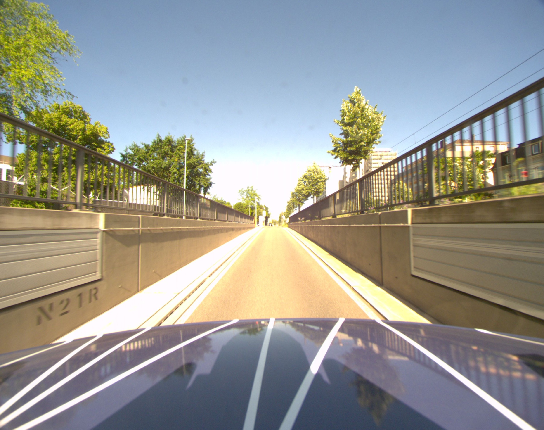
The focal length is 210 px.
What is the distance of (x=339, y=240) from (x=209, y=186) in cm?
3879

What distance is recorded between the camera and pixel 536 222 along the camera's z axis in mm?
1708

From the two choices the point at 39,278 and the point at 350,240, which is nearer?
the point at 39,278

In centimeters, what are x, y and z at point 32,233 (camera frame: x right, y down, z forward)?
(-278, 21, 240)

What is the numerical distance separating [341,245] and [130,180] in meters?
5.83

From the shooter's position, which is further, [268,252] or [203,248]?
[268,252]

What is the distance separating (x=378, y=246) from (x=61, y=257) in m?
5.10

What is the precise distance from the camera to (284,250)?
9.54m

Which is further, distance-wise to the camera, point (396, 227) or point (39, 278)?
point (396, 227)

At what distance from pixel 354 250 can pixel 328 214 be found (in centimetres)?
358

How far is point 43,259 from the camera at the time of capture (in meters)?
2.47

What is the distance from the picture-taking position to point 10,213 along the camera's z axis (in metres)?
2.32

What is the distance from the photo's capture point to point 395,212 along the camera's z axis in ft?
13.2

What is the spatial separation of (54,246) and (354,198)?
6228 mm

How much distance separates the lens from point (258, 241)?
13182 mm

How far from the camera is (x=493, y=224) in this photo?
2037mm

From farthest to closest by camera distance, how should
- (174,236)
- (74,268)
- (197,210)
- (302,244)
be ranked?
1. (302,244)
2. (197,210)
3. (174,236)
4. (74,268)

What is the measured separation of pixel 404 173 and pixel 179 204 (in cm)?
601

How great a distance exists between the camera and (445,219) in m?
2.60

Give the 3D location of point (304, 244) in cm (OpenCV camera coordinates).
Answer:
(171, 155, 1065)

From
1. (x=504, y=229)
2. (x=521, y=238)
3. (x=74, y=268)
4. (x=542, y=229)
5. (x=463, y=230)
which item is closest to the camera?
(x=542, y=229)

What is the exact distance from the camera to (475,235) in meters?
2.21

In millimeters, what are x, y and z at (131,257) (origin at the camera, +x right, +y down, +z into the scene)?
(-2682, 812, 3930)
